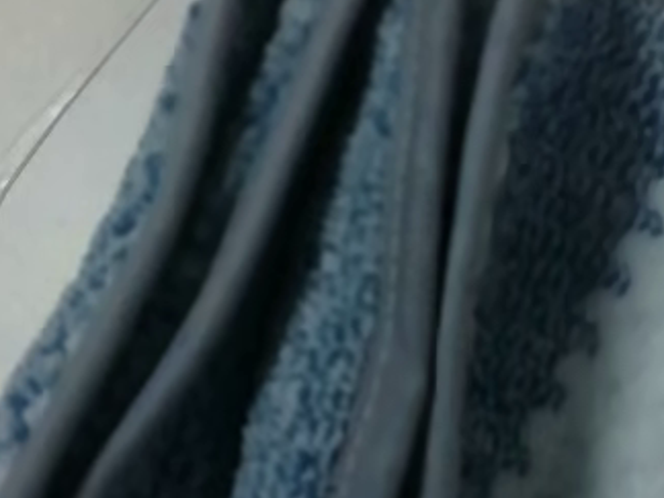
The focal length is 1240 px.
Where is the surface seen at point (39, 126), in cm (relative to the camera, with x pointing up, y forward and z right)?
(2.5, 25.1, -5.9)

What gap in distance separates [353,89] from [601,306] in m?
0.041

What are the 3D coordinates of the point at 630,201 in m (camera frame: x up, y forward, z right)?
(0.006, 0.159, 0.038)

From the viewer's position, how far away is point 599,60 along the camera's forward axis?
0.161 metres

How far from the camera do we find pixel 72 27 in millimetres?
256

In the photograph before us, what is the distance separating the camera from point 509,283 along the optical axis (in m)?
0.155

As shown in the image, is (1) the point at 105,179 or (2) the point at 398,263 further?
(1) the point at 105,179

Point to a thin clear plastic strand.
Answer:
(9, 175)

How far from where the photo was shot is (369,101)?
0.516ft

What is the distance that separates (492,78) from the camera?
15.6cm

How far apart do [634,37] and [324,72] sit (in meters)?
0.040

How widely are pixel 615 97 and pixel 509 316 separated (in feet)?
0.104

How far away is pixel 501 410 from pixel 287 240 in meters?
0.034

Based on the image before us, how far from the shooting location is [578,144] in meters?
0.159

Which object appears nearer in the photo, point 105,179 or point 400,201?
point 400,201

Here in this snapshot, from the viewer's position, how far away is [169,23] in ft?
0.823

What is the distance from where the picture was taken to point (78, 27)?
25.5 centimetres
